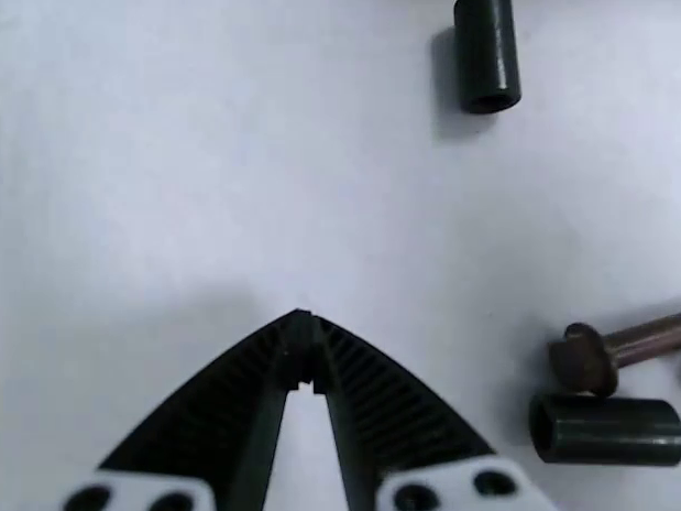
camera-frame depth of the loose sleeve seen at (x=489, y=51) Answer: approximately 15.3 centimetres
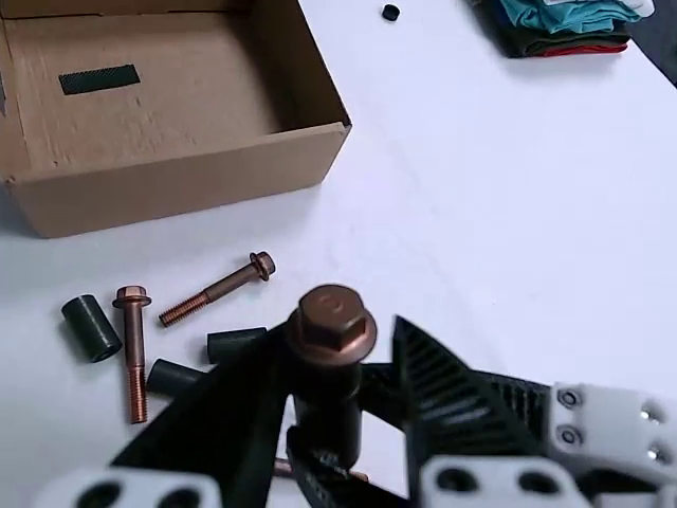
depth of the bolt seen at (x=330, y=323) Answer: approximately 10.3 centimetres
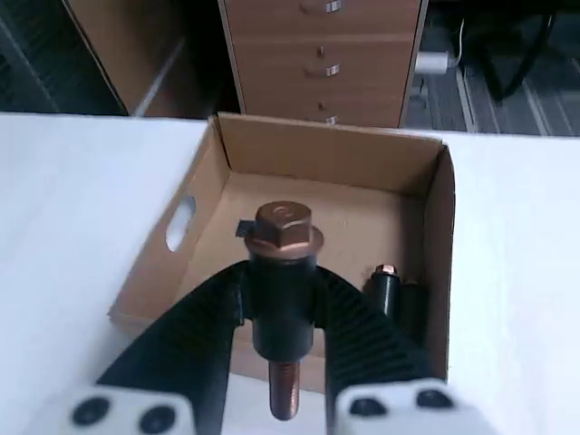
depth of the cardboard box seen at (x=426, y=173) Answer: approximately 33.8 centimetres
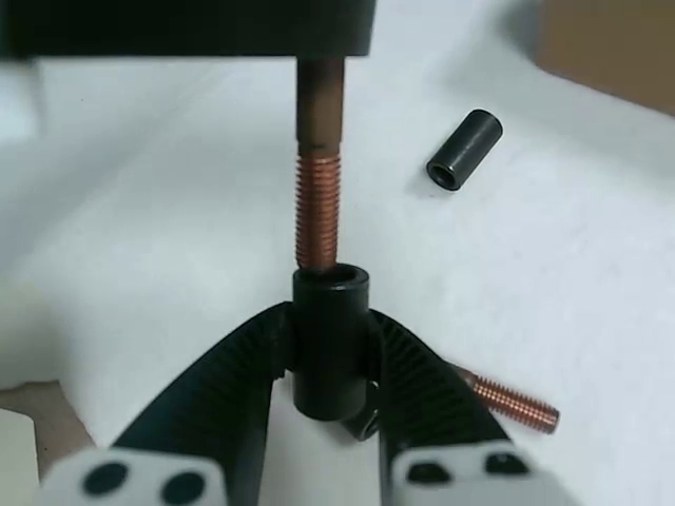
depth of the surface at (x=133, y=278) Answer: approximately 22.6 centimetres
